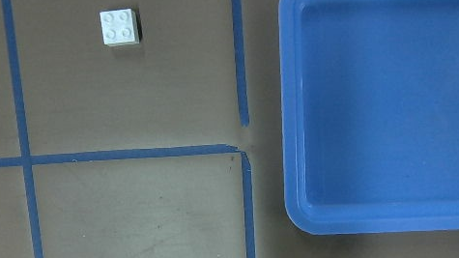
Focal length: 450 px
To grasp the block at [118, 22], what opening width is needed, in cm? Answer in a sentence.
Side to side, the width of the block at [118, 22] is about 3.8 cm.
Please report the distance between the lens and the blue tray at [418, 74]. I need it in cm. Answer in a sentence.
The z-distance from the camera to the blue tray at [418, 74] is 47.7 cm.
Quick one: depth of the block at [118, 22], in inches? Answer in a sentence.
Measured from the camera, the block at [118, 22] is 18.3 in away.
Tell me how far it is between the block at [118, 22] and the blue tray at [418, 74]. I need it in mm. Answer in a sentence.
Measured in 3D, the distance from the block at [118, 22] to the blue tray at [418, 74] is 322 mm.
